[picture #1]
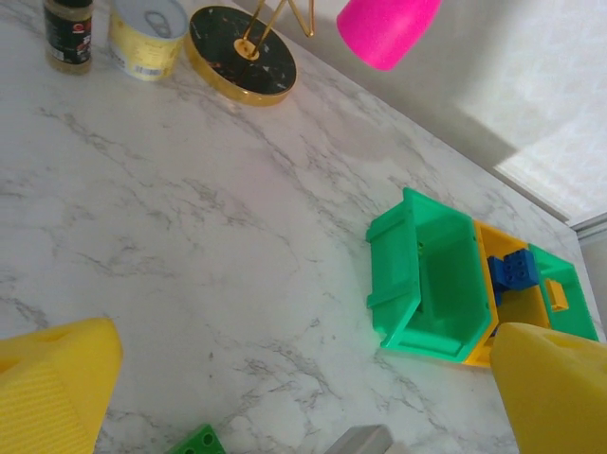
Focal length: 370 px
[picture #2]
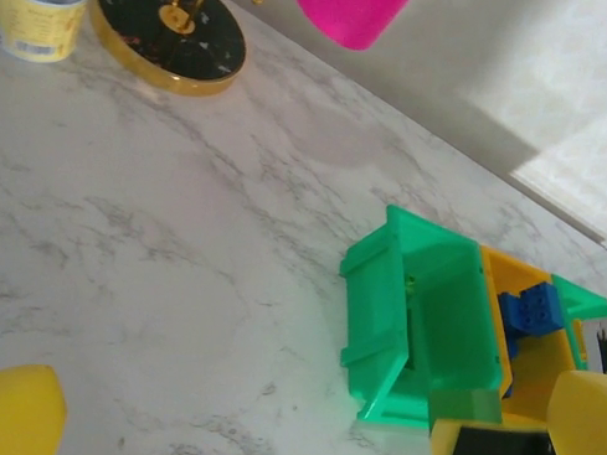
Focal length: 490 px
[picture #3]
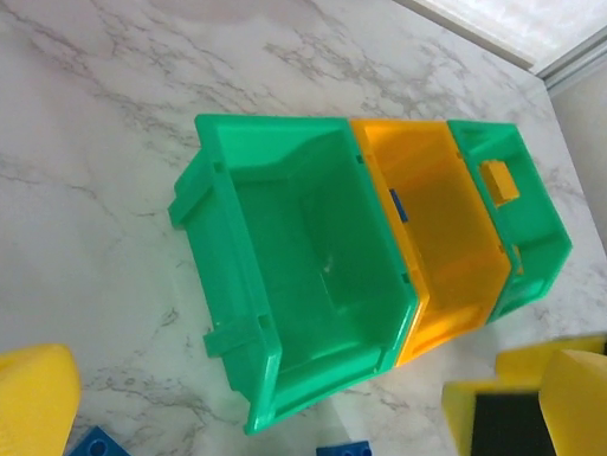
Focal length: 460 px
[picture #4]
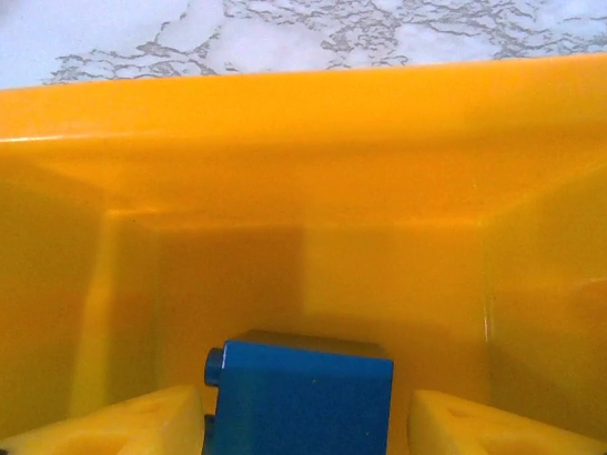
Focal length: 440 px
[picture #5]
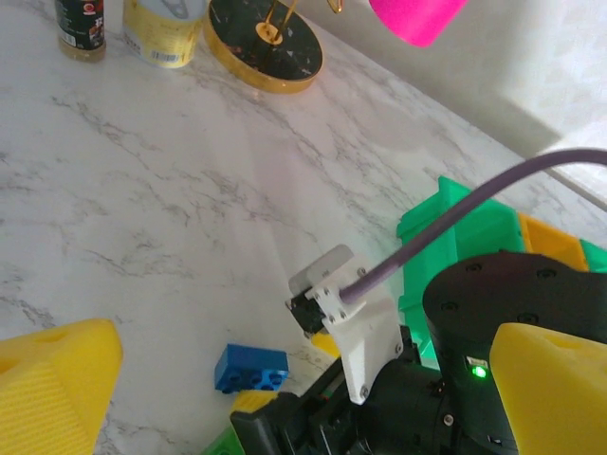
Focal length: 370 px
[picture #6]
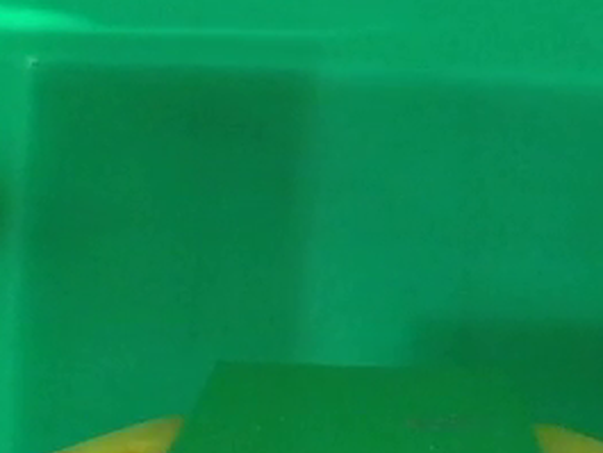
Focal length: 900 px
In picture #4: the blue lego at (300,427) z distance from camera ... 9 centimeters
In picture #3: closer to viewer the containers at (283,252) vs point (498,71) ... the containers at (283,252)
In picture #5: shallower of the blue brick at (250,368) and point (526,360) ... point (526,360)
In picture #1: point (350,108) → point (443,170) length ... 21 centimeters
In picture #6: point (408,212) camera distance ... 14 centimeters
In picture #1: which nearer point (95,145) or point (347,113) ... point (95,145)
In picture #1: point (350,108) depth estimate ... 59 centimeters
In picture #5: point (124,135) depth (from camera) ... 33 centimeters
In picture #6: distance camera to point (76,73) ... 14 centimeters
